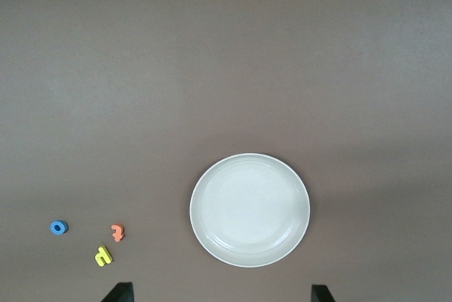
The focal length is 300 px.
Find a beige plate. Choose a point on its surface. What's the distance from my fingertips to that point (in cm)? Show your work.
Where the fingertips would meet: at (225, 291), depth ≈ 16.4 cm
Beige plate: at (249, 210), depth ≈ 51.8 cm
Forward = object depth − fingertip depth = 51.8 − 16.4 = 35.4 cm
Right of the fingertips ≈ 1.9 cm
Down from the fingertips ≈ -1.0 cm
Total distance = √(forward² + right² + down²) = √(35.4² + 1.9² + (-1.0)²) = 35.5 cm
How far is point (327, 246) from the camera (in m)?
0.537
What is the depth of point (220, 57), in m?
0.462
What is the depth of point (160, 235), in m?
0.532
